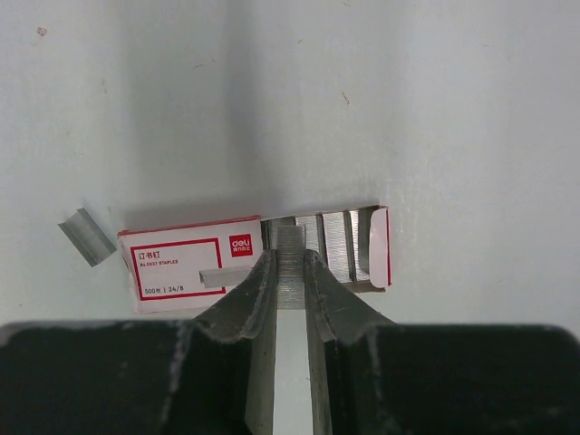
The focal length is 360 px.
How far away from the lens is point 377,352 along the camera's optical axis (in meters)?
0.034

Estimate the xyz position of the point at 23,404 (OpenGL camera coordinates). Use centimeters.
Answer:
(-2.3, -1.6, -3.0)

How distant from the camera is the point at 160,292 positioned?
0.172 m

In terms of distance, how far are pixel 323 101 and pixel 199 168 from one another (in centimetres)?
6.7

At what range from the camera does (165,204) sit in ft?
0.576

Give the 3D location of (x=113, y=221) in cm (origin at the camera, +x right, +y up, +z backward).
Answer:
(-9.1, -0.1, -17.7)

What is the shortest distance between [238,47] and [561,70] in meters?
0.151

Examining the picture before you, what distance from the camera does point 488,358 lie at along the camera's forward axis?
32mm

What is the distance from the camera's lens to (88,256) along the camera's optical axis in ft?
0.589

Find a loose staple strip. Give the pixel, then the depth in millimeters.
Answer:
(86, 236), 178 millimeters

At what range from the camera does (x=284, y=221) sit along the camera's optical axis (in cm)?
17.4

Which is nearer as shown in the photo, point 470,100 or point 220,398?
point 220,398

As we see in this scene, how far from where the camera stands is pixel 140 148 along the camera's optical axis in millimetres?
172

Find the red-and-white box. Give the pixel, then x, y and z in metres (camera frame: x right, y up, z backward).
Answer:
(191,263), at (-0.049, -0.021, -0.169)

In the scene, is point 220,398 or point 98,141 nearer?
point 220,398

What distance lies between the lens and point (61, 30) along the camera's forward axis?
0.166 meters

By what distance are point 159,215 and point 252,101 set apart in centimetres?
7.2

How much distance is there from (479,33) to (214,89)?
12.6cm

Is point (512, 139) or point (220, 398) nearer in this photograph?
point (220, 398)
